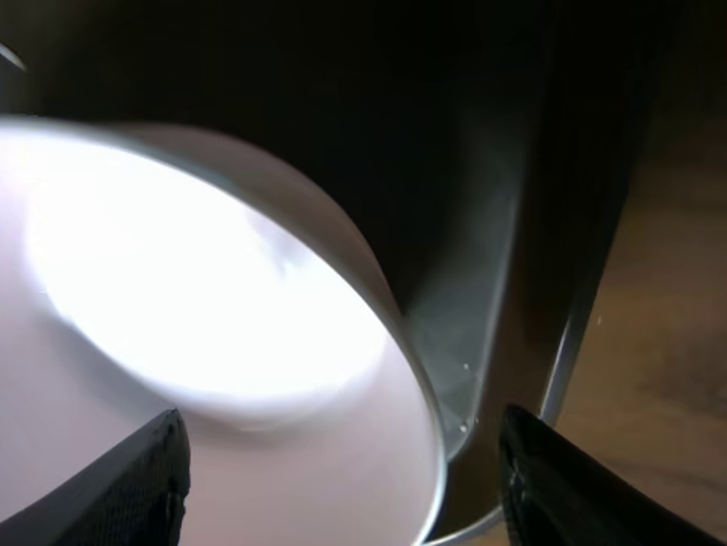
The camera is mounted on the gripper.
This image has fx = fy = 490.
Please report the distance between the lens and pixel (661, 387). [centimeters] The distance between the lens and pixel (661, 387) is 13.3 cm.
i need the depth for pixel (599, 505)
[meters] Pixel (599, 505) lies at roughly 0.062 m from the camera.
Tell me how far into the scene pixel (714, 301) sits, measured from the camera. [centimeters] In camera coordinates, pixel (714, 301) has a depth of 12.0 cm.
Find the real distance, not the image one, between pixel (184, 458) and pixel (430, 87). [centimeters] Between pixel (184, 458) and pixel (430, 87), the distance is 8.8 cm.
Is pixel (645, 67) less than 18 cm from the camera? Yes
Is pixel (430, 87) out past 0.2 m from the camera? No
